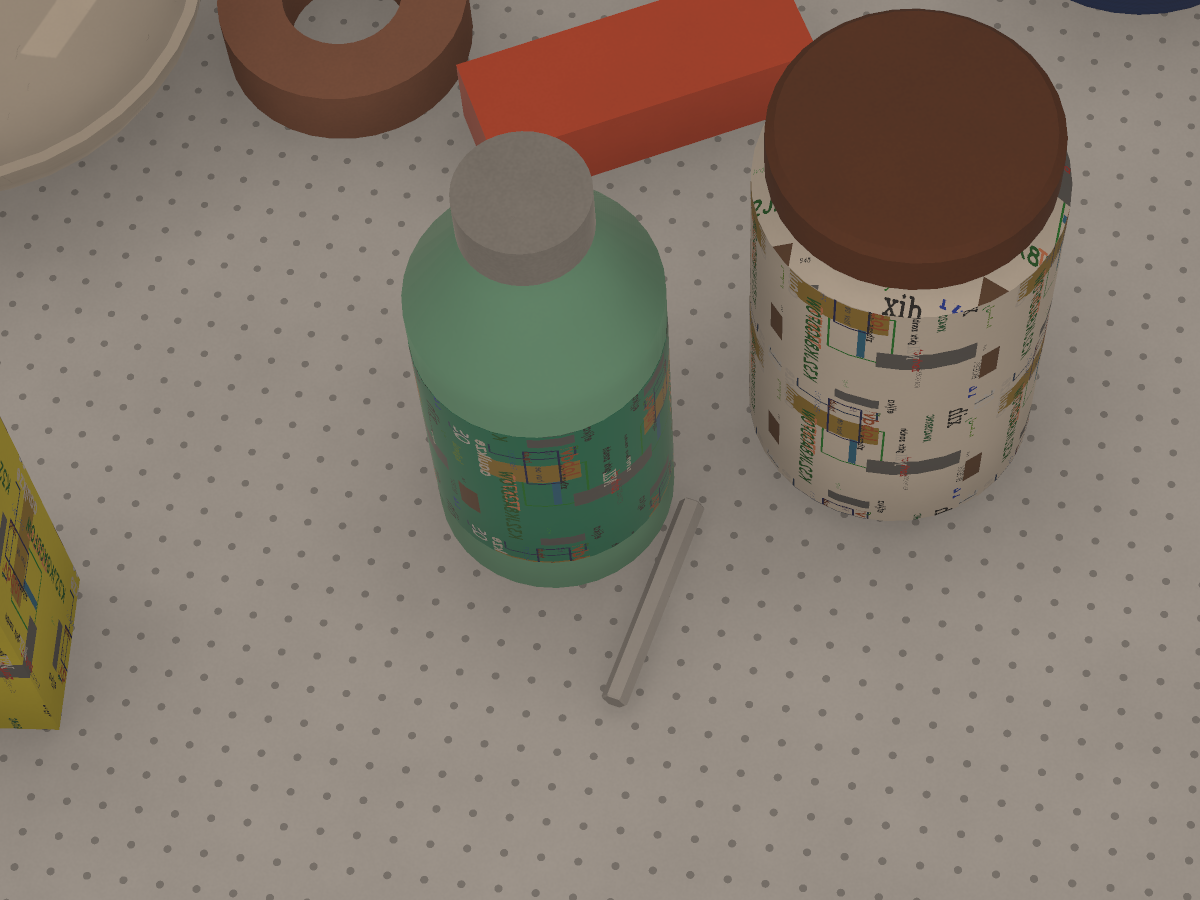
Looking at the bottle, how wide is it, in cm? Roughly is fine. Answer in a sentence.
It's about 6 cm across.
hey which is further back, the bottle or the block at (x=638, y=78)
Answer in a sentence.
The block is further away.
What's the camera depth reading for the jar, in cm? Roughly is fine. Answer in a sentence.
It's about 60 cm away.
